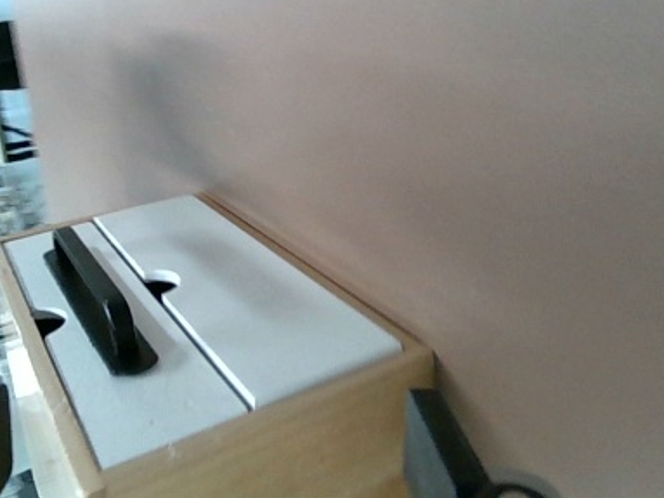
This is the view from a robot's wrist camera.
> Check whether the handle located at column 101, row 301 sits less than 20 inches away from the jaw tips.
Yes
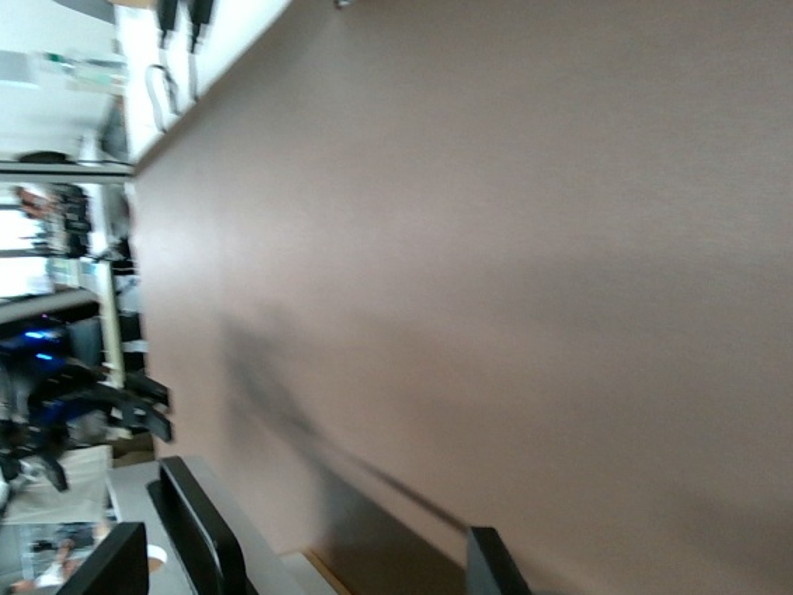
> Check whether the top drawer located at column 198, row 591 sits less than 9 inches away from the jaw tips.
Yes
